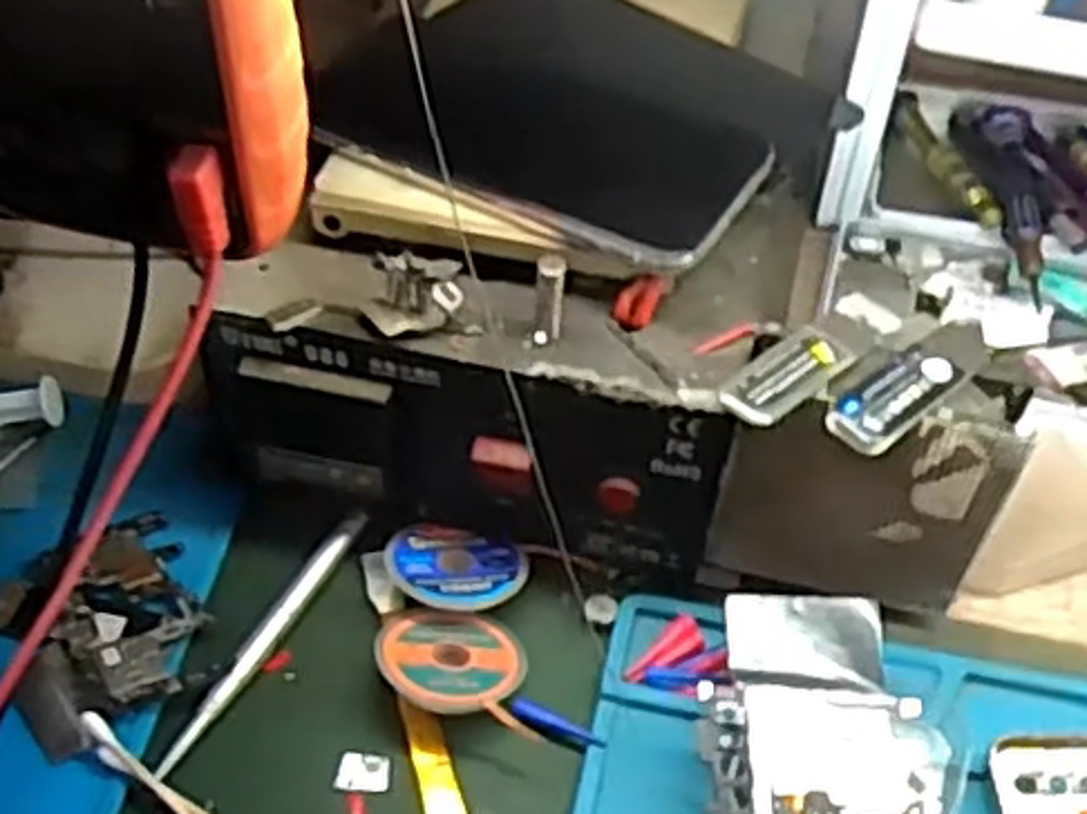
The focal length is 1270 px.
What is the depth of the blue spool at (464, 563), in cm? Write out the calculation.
Edge pixels: (382, 558), (528, 576)
Physical size across the line of sight ~ 4.8 cm
Size in the image = sqrt((528 - 382)**2 + (576 - 558)**2) = 147 px
Distance from the camera = focal length * physical size / size in the image = 1270 * 4.8 / 147 = 41.5 cm
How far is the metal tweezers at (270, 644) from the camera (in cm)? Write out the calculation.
Edge pixels: (363, 513), (160, 776)
Physical size across the line of sight ~ 10.6 cm
Size in the image = sqrt((363 - 160)**2 + (776 - 513)**2) = 332 px
Distance from the camera = focal length * physical size / size in the image = 1270 * 10.6 / 332 = 40.5 cm
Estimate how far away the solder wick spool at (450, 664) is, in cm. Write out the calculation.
Edge pixels: (375, 662), (525, 662)
Physical size across the line of sight ~ 4.7 cm
Size in the image = 525 - 375 = 150 px
Distance from the camera = focal length * physical size / size in the image = 1270 * 4.7 / 150 = 39.8 cm
